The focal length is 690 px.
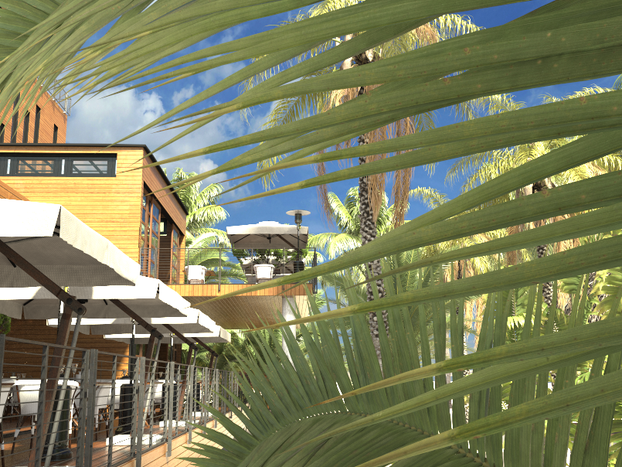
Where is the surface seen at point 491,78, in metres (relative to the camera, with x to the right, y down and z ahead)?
(0.08, -0.07, 0.29)

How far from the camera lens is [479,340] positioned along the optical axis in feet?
3.27

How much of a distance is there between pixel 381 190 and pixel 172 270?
11603 mm

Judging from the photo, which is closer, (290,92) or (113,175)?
(290,92)

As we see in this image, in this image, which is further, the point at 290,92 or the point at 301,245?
the point at 301,245

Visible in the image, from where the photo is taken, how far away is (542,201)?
0.84 feet

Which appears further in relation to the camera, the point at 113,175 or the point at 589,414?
the point at 113,175

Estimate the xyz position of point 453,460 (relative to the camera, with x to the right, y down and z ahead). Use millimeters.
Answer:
(194, 310, 924)

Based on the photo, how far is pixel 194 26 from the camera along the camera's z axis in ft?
1.39

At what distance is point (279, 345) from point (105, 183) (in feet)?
59.6

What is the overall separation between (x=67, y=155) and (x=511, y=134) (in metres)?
20.0

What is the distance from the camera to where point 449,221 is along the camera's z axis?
0.26 meters

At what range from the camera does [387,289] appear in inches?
46.9

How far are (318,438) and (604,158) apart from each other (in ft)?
57.2

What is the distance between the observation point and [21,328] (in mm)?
17894

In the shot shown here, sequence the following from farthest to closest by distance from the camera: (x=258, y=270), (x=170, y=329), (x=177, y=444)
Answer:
(x=258, y=270)
(x=170, y=329)
(x=177, y=444)

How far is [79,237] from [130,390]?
582 centimetres

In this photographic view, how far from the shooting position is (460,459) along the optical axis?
2.98 ft

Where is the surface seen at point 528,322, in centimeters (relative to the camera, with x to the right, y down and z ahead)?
(30, 12, 92)

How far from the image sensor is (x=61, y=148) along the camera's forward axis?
1892 centimetres

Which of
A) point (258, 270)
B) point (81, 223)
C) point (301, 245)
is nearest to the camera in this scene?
point (81, 223)

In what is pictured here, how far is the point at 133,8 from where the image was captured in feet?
2.40

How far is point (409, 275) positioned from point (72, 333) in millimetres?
8770
